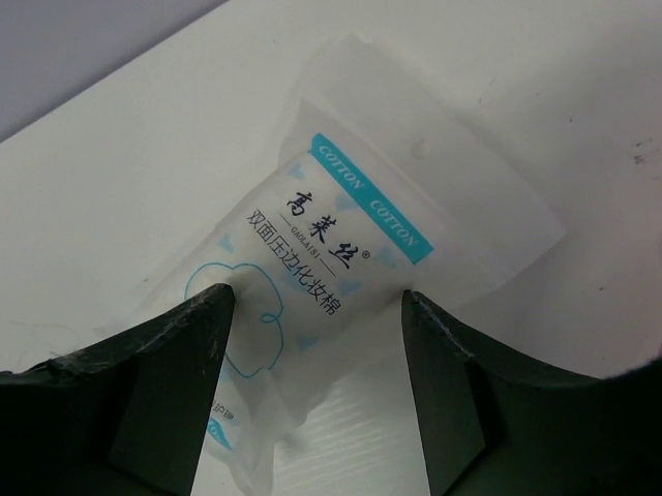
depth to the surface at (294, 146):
17.8 cm
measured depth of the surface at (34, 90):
20.5 cm
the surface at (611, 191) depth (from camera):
15.8 cm
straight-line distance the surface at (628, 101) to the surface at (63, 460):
20.4 cm
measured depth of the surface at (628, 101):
15.6 cm
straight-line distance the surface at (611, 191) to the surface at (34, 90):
27.2 cm
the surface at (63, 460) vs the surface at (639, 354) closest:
the surface at (63, 460)
